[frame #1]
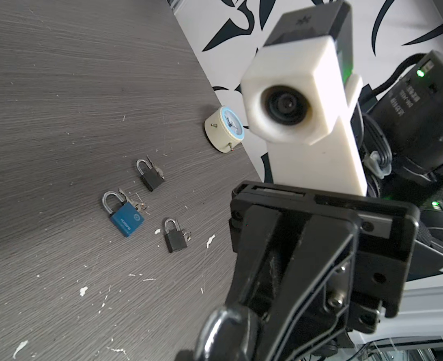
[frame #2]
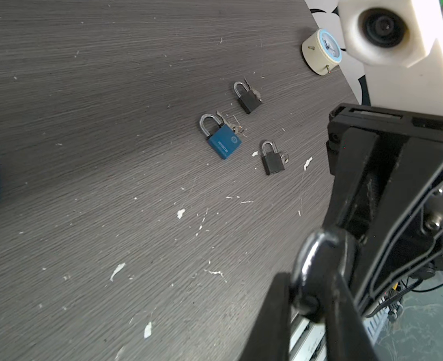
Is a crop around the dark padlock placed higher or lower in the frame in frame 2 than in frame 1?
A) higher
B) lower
A)
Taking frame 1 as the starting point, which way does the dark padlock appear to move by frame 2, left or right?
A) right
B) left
A)
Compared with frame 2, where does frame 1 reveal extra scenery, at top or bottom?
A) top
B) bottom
A)
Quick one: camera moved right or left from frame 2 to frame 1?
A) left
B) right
B)
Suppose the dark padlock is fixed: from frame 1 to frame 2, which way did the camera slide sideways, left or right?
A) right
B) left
B)
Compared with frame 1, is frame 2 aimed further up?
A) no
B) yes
A)
